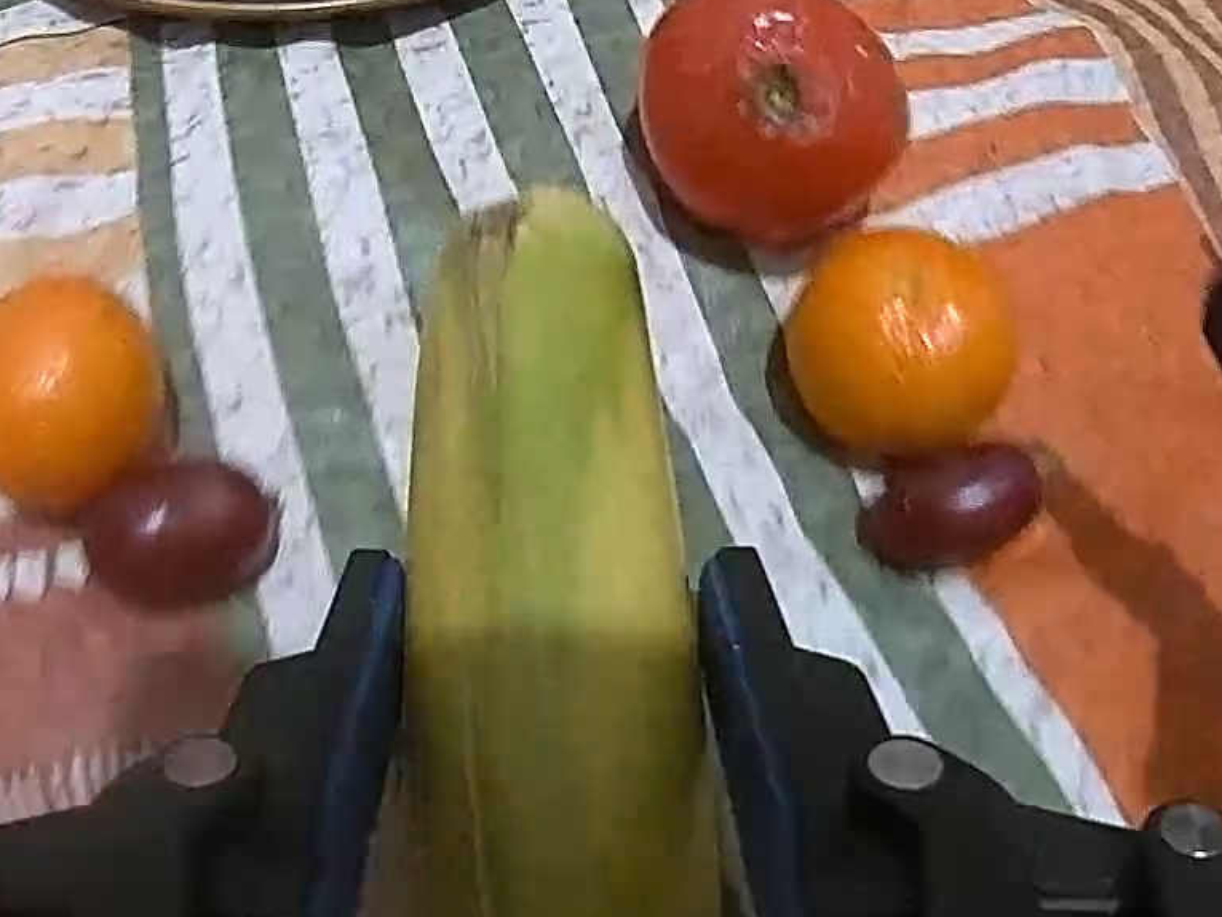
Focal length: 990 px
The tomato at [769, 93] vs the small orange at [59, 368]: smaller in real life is the small orange.
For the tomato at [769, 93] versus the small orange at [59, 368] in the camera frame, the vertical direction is up.
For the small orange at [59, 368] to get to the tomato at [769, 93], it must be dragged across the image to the right.
